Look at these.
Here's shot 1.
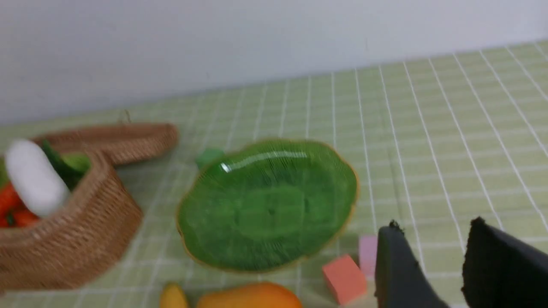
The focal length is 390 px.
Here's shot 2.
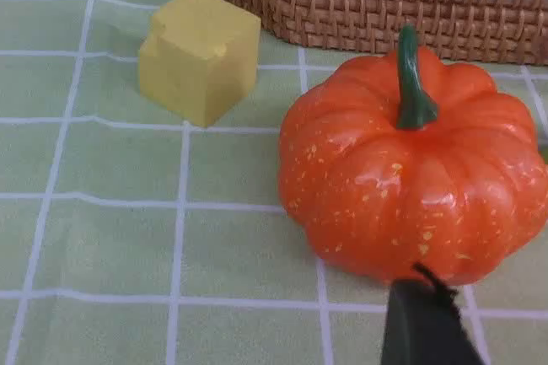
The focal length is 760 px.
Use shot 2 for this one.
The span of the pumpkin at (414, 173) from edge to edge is 3.2 inches.
